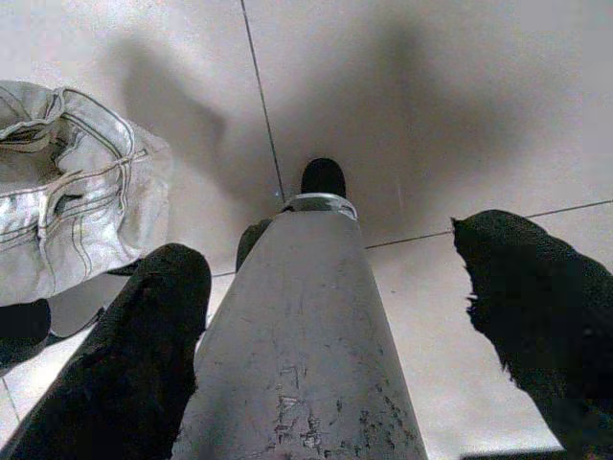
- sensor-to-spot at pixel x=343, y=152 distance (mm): 559
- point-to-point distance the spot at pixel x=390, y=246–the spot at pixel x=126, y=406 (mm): 566
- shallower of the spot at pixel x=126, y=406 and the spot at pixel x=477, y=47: spot at pixel x=126, y=406
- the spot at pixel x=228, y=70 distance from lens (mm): 537
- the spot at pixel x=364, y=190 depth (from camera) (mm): 567
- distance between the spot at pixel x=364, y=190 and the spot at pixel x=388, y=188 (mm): 35
